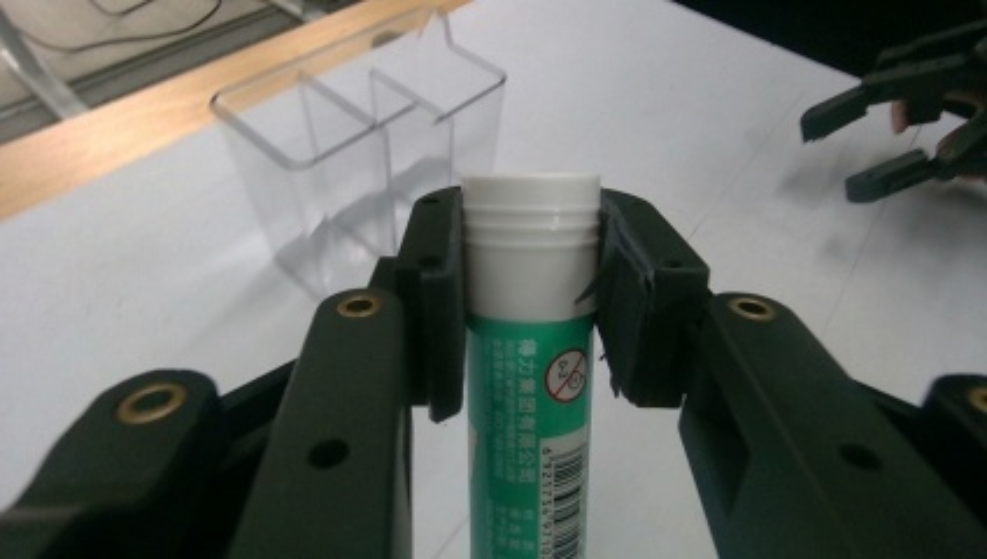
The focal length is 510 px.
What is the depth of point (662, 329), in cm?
7.6
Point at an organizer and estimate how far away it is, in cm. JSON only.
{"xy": [361, 126], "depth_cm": 21.6}
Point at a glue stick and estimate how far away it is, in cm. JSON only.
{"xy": [529, 213], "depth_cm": 8.0}
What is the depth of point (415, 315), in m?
0.077
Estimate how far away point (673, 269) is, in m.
0.074
